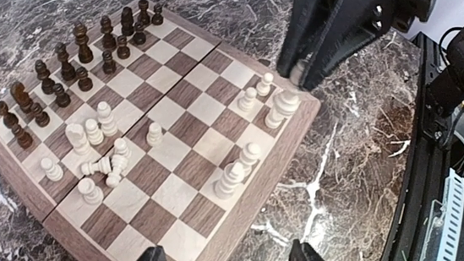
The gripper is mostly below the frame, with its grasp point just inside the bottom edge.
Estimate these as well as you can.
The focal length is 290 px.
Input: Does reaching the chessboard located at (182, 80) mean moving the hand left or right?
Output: Left
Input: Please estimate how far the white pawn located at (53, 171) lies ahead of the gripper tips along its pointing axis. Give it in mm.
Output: 113 millimetres
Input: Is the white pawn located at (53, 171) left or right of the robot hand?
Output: Left
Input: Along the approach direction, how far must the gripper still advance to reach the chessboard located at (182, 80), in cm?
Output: 23.5 centimetres
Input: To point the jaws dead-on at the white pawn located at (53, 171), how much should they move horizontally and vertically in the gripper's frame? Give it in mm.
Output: 148 millimetres left / 54 millimetres down
